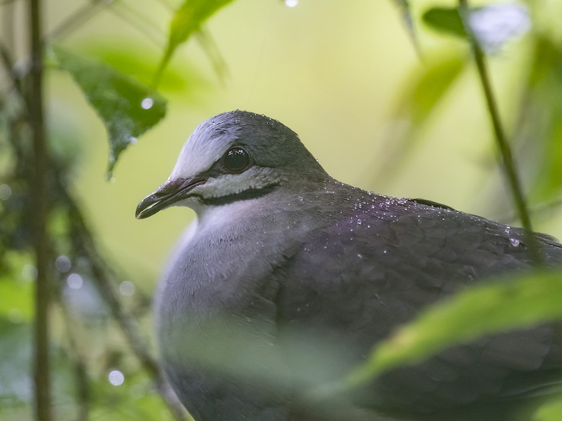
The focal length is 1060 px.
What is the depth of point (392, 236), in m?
0.341
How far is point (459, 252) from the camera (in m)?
0.336
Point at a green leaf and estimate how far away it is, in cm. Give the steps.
Position in the image: (115, 101)
Endpoints: (57, 46), (144, 132)
Size in the image = sqrt((144 - 57)**2 + (132 - 46)**2) = 122 px
Physical size ~ 3.4 cm
Distance from the camera = focal length * physical size / size in the image = 1060 * 3.4 / 122 = 29.5 cm
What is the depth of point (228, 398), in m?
0.320
